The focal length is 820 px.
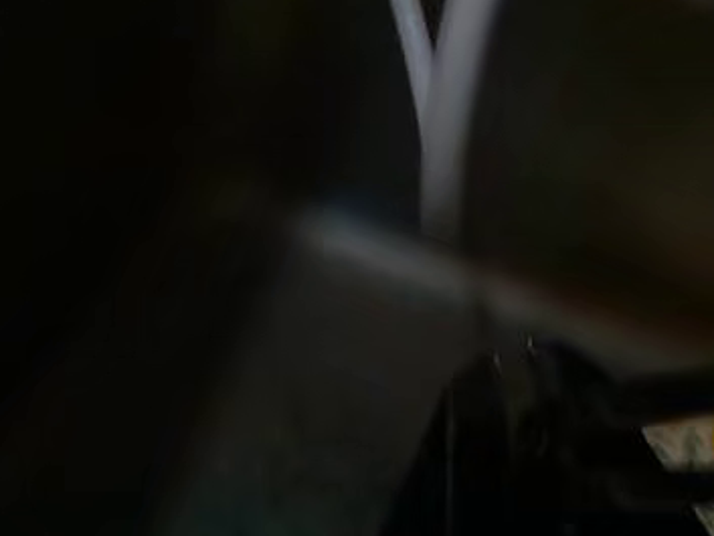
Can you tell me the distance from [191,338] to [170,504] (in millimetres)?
68

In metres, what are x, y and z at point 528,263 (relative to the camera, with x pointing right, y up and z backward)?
(0.083, 0.002, -0.389)

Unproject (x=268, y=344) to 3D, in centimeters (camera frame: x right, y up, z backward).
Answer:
(-3.8, -3.3, -36.7)

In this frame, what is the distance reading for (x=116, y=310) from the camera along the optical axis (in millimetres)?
330

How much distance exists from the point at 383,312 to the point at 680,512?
316mm

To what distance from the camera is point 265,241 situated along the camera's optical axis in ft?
1.259

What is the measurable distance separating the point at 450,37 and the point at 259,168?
0.212m

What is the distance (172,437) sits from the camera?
1.094ft

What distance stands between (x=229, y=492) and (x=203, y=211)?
120mm

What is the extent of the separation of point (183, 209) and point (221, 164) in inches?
1.03

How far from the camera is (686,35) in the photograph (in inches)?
11.70

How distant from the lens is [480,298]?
398 millimetres

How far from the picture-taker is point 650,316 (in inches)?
15.39

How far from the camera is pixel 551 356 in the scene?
0.090 meters

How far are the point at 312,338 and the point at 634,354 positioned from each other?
0.162 meters

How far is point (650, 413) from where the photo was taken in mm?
86

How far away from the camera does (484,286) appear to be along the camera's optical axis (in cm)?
39.8

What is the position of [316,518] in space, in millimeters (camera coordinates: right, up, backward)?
(-15, -99, -329)
